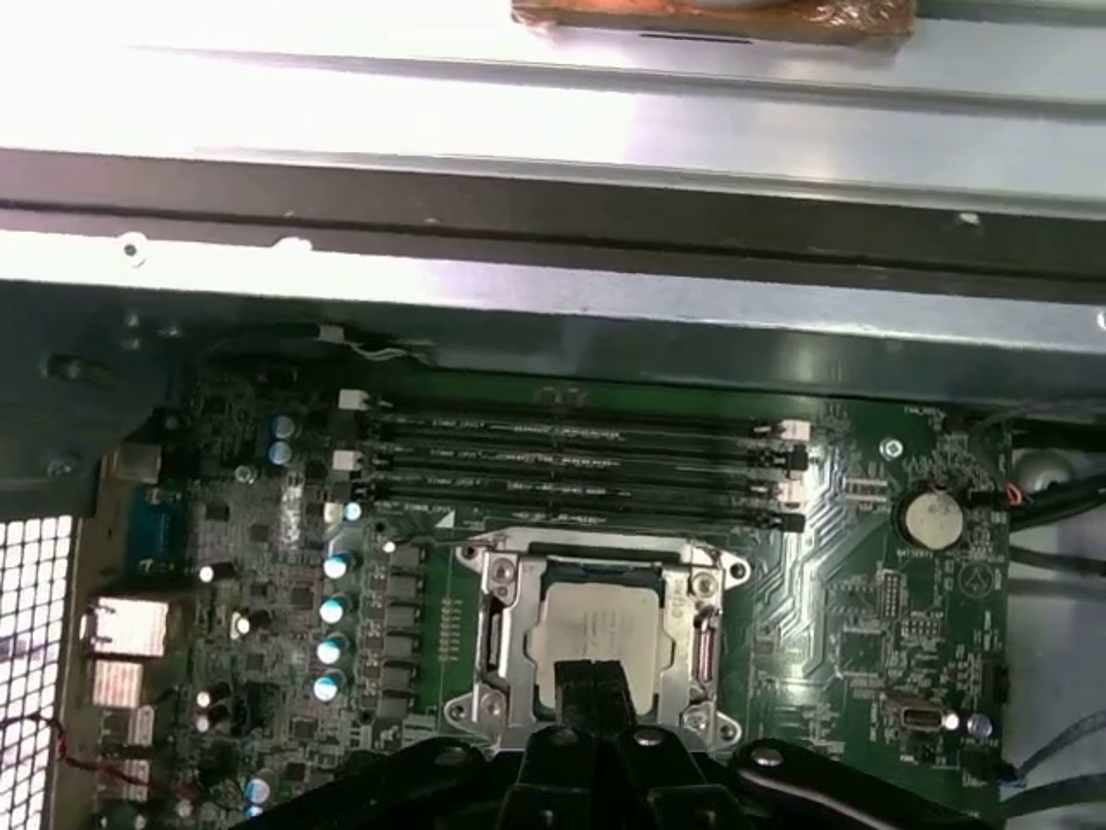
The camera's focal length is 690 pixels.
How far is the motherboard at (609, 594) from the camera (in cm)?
23.2
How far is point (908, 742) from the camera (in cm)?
23.6
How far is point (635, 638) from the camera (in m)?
0.231
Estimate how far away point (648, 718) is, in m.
0.230
